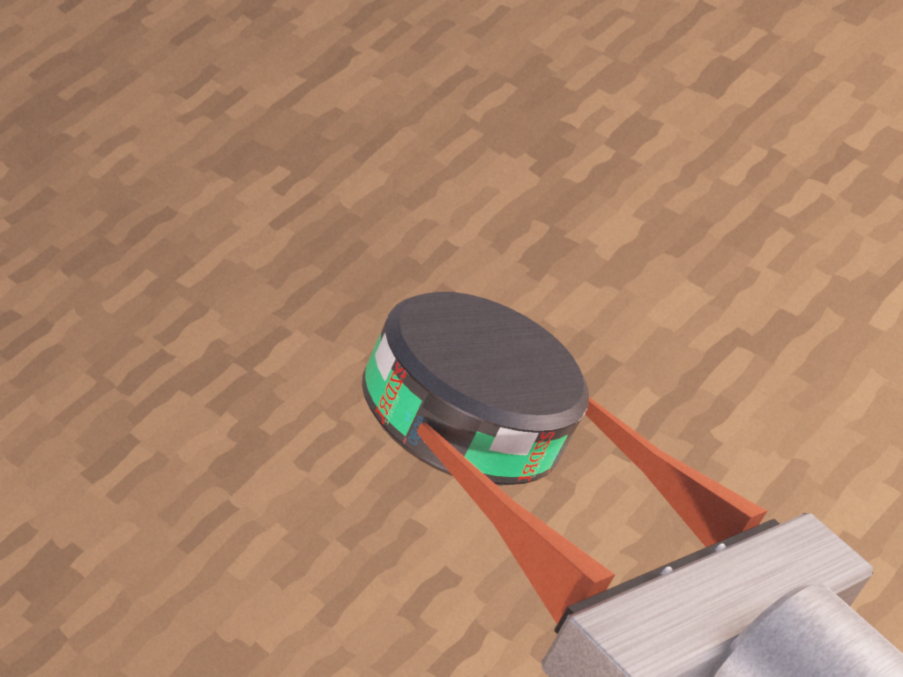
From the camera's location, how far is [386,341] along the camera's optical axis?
0.62 m

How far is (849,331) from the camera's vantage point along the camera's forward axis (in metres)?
2.23

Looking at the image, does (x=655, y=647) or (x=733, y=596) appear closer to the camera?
(x=655, y=647)

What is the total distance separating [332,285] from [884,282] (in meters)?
0.78

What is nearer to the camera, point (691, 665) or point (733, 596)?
point (691, 665)

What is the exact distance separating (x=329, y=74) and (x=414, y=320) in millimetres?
2118

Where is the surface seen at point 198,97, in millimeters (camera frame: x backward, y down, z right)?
(-2698, -394, -413)

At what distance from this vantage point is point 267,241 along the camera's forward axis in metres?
2.46

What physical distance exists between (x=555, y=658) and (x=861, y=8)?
2303mm

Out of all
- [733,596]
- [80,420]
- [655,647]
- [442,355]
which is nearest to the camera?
[655,647]

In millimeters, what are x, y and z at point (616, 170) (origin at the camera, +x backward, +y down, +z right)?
(-2478, -252, 248)

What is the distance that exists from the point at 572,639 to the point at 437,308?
0.546 ft

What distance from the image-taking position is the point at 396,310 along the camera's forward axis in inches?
25.13

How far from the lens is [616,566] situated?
2.02 meters

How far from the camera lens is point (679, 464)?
644mm

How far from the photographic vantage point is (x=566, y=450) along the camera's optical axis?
2.15 m

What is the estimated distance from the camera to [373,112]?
8.616 feet
